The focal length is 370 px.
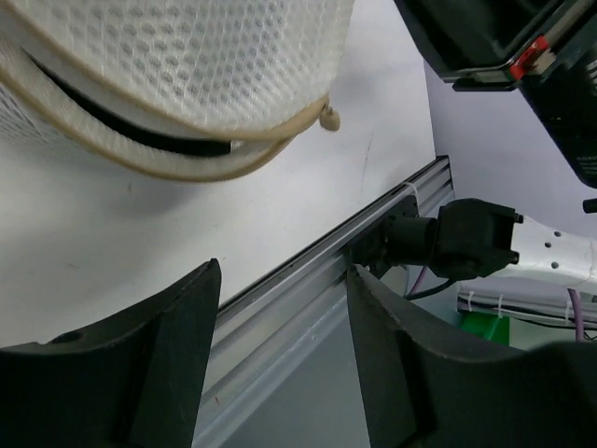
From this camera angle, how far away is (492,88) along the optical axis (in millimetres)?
184

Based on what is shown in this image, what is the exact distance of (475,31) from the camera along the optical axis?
6.23 inches

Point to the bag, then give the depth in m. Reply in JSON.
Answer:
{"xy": [187, 75], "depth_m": 0.111}

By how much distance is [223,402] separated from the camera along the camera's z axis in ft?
0.98

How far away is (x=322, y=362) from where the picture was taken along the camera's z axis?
0.40m

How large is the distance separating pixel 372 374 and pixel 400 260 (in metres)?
0.39

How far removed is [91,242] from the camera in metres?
0.22

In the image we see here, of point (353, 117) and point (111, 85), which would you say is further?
point (353, 117)

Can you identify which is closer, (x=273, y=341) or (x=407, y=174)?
(x=273, y=341)

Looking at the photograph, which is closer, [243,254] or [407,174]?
[243,254]

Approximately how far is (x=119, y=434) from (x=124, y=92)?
3.33 inches

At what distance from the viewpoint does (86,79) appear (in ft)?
0.32

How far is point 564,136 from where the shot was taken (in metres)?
0.21

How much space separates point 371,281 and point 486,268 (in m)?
0.32

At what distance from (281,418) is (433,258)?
0.24 meters

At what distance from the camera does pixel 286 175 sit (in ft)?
1.16

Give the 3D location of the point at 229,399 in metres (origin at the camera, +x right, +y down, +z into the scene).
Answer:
(-0.056, 0.144, 0.303)

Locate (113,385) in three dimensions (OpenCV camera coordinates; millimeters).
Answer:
(-33, 29, 65)
